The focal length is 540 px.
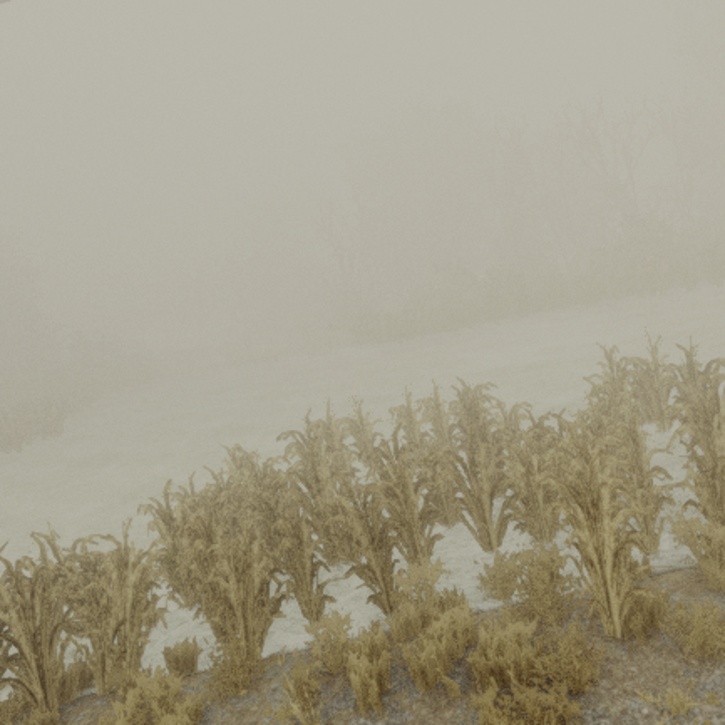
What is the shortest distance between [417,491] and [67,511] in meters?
12.8

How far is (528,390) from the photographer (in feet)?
49.8

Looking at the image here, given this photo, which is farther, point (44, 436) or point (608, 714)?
point (44, 436)

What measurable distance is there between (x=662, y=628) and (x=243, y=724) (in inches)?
157

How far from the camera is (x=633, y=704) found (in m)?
4.06

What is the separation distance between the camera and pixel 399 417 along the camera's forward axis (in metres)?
10.8

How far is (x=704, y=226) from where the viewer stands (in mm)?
29892

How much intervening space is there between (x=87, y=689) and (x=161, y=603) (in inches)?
84.9

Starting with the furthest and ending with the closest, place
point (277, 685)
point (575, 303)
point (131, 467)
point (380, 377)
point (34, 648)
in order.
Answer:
point (575, 303) > point (380, 377) > point (131, 467) > point (34, 648) > point (277, 685)

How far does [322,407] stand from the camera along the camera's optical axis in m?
20.0

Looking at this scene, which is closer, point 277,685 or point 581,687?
point 581,687

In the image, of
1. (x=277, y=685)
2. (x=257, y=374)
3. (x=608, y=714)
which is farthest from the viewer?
(x=257, y=374)

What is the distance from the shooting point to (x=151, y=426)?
25.4 metres

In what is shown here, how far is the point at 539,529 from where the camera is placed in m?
6.96

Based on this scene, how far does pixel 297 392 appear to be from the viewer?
952 inches

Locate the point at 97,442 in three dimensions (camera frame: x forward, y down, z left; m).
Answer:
(24.55, 3.55, 11.56)

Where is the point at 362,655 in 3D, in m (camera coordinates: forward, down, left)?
(5.07, 2.78, -0.02)

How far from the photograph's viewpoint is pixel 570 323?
23308 millimetres

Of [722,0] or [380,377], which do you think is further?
[722,0]

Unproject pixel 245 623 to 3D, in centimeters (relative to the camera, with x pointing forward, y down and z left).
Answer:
(609, 292, 129)

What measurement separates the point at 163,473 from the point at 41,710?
11630mm
